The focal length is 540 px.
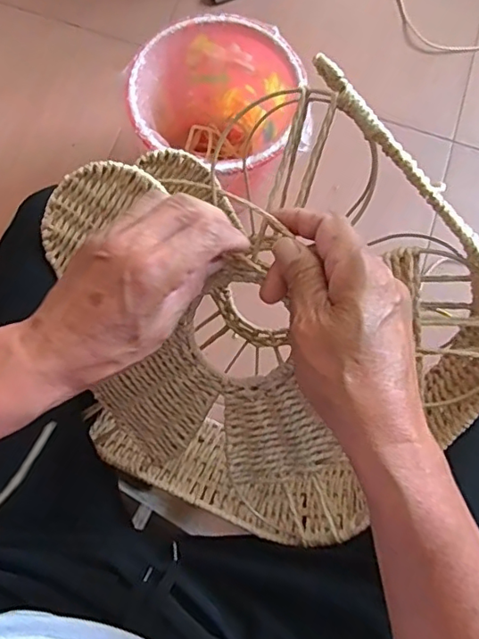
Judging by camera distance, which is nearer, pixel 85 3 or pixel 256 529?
pixel 256 529

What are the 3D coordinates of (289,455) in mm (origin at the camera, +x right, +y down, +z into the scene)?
(37, 103, 438)

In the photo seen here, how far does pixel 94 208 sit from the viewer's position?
395 mm

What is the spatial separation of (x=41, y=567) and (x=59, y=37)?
89.5cm

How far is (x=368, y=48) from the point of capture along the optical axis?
1035mm

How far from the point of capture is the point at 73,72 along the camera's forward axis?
0.947 meters

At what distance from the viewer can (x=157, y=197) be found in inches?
13.30

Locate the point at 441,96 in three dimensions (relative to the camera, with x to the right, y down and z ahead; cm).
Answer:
(38.2, -42.6, 101.3)

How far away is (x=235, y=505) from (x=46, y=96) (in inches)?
32.69

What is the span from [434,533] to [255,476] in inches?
7.33

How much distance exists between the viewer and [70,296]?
31.3 centimetres

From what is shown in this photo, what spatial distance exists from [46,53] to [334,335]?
90.5cm

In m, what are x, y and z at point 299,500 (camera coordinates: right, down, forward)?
(0.050, 0.156, 0.503)

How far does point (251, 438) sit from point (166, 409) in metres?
0.073

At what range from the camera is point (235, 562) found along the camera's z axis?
1.577 feet

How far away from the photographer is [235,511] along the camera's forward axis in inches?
18.98

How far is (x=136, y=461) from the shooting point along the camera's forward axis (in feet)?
1.586

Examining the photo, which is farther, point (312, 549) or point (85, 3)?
point (85, 3)

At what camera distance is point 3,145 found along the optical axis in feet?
3.120

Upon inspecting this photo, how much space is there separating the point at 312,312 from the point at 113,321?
0.377ft
